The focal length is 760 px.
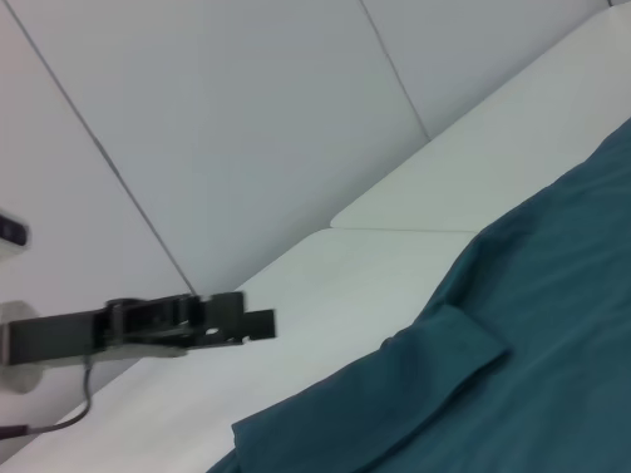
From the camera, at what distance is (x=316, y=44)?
0.95m

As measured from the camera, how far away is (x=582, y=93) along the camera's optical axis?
0.86 m

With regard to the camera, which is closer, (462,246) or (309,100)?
(462,246)

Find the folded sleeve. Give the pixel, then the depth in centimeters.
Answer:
(399,417), 46.7 centimeters

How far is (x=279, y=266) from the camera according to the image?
0.88m

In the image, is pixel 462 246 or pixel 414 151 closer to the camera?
pixel 462 246

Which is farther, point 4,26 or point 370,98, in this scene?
point 370,98

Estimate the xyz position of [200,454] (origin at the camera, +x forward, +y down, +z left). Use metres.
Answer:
(0.588, 0.166, 0.088)

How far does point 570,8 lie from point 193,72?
581mm

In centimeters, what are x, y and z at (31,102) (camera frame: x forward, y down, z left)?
(82.2, -14.4, 30.3)

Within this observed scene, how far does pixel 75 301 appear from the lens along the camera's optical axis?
0.86 meters

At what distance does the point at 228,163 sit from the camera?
3.027ft

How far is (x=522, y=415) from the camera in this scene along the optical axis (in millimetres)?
420

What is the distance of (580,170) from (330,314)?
25.5 cm

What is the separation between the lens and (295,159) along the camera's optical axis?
0.96 meters

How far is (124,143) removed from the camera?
0.87 meters

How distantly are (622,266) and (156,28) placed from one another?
1.933 feet

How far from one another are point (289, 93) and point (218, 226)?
0.616 feet
